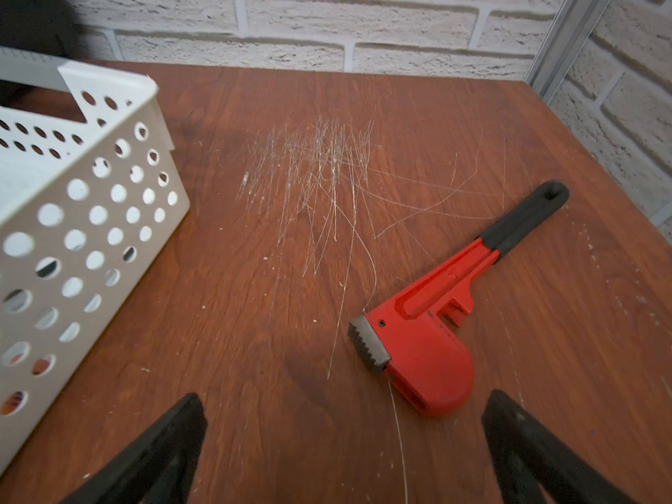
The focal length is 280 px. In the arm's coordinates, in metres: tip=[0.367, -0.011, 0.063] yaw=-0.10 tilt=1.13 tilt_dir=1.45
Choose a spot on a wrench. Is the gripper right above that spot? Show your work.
Wrench: pixel (435, 322)
Going straight down, the gripper lands at: (337, 429)
Error right in the picture: about 0.052 m
Error up in the picture: about 0.044 m
Picture right, in the arm's axes = (cos(yaw), sin(yaw)) = (cos(-0.10), sin(-0.10)) = (0.995, -0.100)
Picture up, in the arm's axes = (-sin(yaw), cos(yaw)) = (0.100, 0.995)
Move = error right * picture right + error up * picture up = 0.052 * (0.995, -0.100) + 0.044 * (0.100, 0.995) = (0.056, 0.039) m
Target = tip + move = (0.367, -0.011) + (0.056, 0.039) = (0.423, 0.028) m
Length of the move = sqrt(0.056^2 + 0.039^2) = 0.068 m
Lined up (within 0.02 m)? 0.068 >= 0.02, so no
